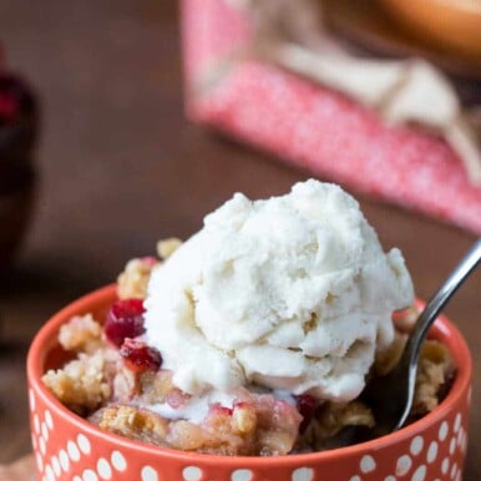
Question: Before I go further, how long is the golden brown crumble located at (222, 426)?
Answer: Roughly 96 millimeters at its longest.

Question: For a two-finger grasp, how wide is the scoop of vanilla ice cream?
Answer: Around 63 millimeters, I'd say.

